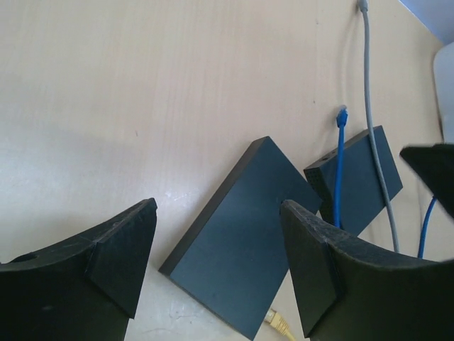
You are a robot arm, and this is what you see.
Relative to the end effector, the yellow plug falls on the right.
To reach the smaller black box at [362, 197], the hand has to go right.
In the pointing direction, the distance still to close between the jaws and the smaller black box at [362, 197] is 11 cm.
The dark box at [228, 262] lies roughly 10 cm from the fingertips.
The yellow plug sits 26 cm from the camera.
